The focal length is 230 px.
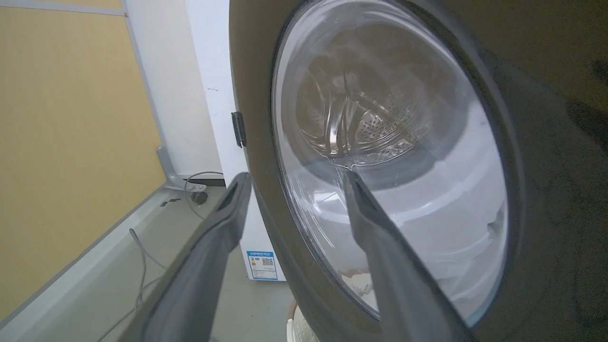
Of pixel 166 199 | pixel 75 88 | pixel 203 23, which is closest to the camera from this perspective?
pixel 203 23

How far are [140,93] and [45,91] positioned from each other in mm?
332

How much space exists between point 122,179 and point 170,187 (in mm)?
247

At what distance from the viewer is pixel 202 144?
1052 mm

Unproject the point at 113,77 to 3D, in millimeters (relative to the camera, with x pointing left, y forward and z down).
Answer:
(660, 786, -312)

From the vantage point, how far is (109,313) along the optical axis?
60.5 cm

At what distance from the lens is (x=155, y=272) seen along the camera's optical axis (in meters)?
0.722

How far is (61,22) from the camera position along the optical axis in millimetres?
609

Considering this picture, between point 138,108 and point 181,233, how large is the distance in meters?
0.526

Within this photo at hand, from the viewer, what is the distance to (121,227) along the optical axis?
852 mm

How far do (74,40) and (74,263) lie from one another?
2.233ft

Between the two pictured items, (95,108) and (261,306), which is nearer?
(261,306)

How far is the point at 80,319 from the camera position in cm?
59.2

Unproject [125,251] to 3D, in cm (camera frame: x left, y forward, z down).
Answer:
(63.6, 81.6, 30.8)

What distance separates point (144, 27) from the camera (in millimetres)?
844

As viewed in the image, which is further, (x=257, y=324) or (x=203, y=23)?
(x=257, y=324)

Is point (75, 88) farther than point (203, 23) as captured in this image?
Yes

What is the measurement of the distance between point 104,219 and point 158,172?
0.962 feet

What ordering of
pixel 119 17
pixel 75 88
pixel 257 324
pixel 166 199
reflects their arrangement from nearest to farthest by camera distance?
pixel 257 324
pixel 75 88
pixel 119 17
pixel 166 199

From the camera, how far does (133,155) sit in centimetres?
89.1

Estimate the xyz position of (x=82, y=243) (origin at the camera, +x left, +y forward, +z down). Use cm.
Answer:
(69.5, 70.7, 24.7)

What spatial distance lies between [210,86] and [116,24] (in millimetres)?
726

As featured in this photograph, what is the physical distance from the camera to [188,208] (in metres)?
1.019
